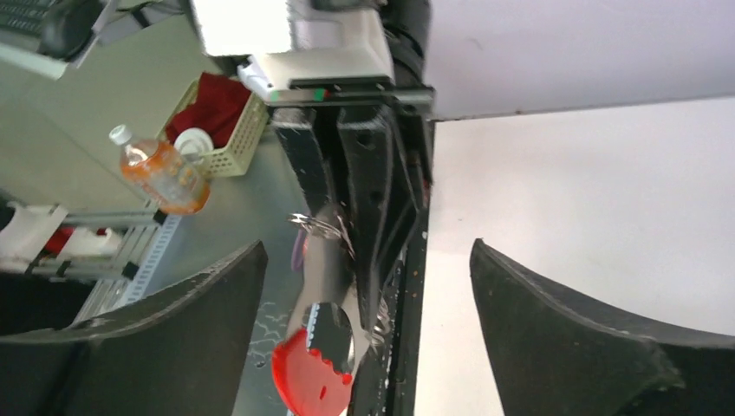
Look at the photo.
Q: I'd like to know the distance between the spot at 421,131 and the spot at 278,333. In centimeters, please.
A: 45.1 cm
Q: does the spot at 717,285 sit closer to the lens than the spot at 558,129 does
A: Yes
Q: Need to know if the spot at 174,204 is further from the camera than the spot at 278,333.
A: Yes
